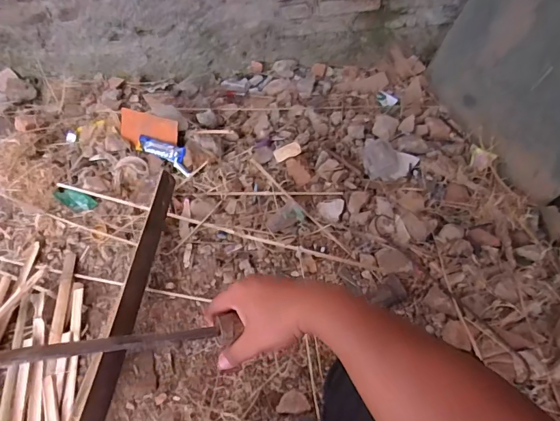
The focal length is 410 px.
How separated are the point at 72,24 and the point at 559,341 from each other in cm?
163.2

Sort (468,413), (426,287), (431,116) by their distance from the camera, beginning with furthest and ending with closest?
(431,116), (426,287), (468,413)

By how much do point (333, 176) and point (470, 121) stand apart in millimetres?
489

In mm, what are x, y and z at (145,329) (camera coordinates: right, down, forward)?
(-298, 263, 910)

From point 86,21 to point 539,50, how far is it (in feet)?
4.524

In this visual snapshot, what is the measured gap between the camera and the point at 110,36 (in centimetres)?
141.7

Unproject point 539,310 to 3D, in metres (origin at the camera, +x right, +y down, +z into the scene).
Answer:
(0.546, 0.211, 0.866)

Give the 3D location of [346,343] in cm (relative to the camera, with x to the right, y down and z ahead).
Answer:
(6.1, 12.1, 37.4)

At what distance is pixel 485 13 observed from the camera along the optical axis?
4.066 feet

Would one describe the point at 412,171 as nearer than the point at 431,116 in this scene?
Yes

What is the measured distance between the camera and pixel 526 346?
80.9 centimetres

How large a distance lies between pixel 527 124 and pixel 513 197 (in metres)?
0.198

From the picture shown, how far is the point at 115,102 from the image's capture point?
1.393 meters

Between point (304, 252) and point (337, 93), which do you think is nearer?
point (304, 252)

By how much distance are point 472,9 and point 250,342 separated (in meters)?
1.346

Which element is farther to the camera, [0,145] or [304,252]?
[0,145]

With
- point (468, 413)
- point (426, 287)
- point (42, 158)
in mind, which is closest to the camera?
point (468, 413)

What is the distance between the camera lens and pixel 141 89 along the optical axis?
4.826 feet

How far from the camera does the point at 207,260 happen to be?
1020 millimetres

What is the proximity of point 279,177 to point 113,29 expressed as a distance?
0.803 meters

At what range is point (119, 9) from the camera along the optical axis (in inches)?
53.61

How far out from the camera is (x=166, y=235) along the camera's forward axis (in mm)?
1061

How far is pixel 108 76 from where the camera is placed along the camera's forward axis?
1.485 meters
